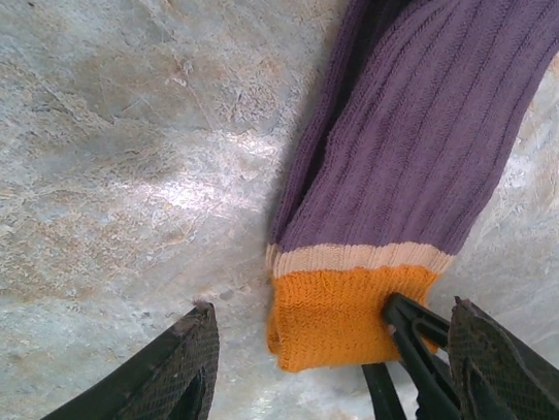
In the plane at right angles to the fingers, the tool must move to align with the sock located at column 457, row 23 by 3.9 cm to the right and 6.0 cm up.
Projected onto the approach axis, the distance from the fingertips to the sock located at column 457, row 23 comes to 6.7 cm.
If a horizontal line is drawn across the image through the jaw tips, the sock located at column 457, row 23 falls above it.
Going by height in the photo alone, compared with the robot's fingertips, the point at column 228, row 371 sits lower.
